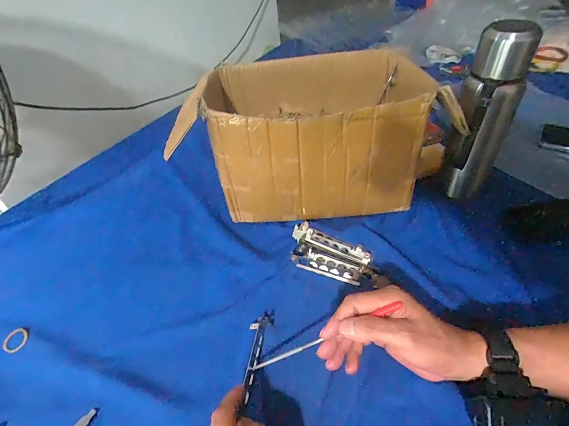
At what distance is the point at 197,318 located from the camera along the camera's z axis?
427mm

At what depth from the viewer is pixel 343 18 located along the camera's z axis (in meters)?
1.03

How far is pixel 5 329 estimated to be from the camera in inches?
17.03

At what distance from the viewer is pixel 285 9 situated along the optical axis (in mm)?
1126

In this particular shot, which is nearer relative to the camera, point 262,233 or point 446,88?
point 446,88

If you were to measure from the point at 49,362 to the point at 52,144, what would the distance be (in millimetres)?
704

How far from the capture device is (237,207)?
50.4 centimetres

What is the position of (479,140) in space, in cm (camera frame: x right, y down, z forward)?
(27.9, -10.4, 46.2)

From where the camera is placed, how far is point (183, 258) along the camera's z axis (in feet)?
1.62

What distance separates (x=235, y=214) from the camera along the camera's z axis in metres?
0.52

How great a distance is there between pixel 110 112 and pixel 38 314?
662 mm

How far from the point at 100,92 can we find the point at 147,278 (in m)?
0.70

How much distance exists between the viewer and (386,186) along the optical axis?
0.48m

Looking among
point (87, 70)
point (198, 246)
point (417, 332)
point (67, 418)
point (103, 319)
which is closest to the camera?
point (417, 332)

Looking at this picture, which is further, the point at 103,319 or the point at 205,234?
the point at 205,234

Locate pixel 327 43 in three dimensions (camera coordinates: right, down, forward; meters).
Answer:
(0.151, -0.594, 1.131)

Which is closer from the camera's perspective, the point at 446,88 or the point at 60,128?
the point at 446,88

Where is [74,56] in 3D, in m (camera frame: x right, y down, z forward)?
(-0.544, -0.405, 0.836)

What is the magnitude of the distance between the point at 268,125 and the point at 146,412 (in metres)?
0.35

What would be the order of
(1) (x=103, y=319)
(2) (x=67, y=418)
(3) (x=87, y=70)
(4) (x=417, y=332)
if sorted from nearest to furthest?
(4) (x=417, y=332)
(2) (x=67, y=418)
(1) (x=103, y=319)
(3) (x=87, y=70)

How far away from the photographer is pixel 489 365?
0.981 feet

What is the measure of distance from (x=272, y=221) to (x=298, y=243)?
0.216ft

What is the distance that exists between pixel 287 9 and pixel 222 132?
93.5 centimetres
